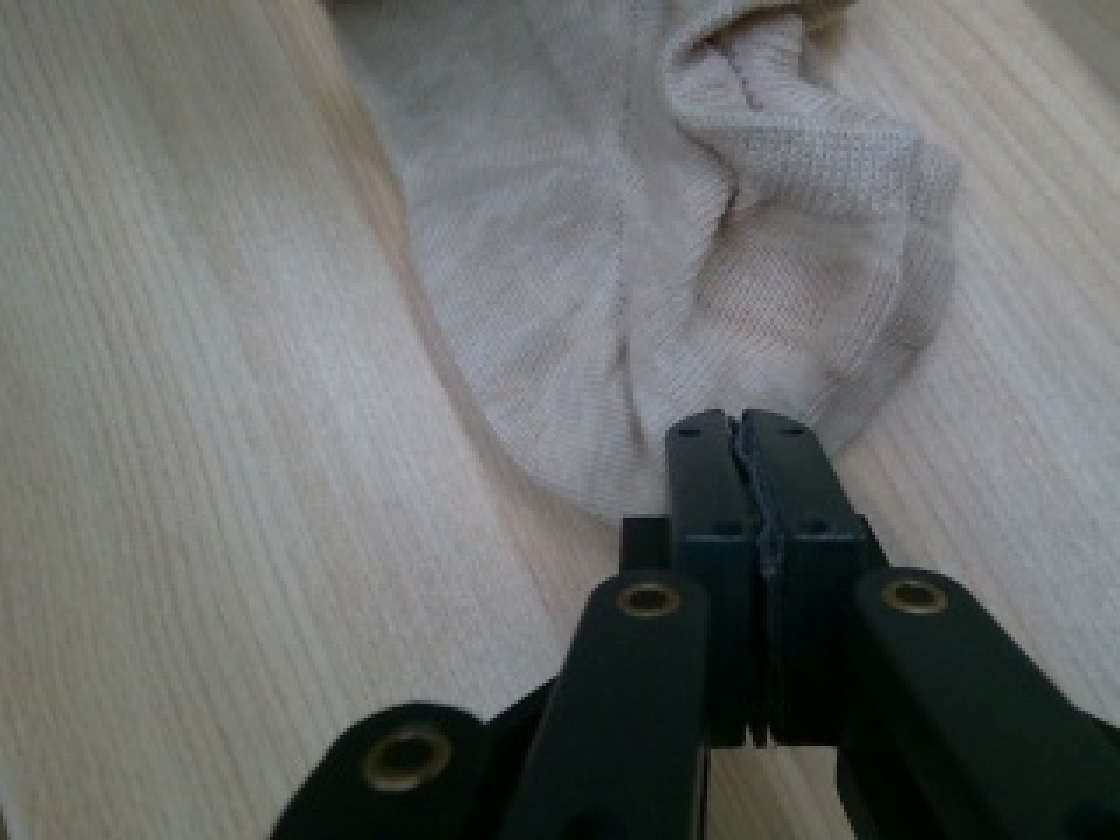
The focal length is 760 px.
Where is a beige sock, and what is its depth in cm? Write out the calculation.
Location: (680, 250)
Edges: (420, 283), (903, 127)
Span in pixels = √((903 - 420)² + (283 - 127)²) = 508 px
True span ≈ 7.7 cm
Depth = focal length · true span / span in pixels = 760 · 7.7 / 508 = 11.5 cm
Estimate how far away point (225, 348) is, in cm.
12.4
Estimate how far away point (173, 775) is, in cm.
10.8
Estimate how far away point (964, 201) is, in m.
0.122
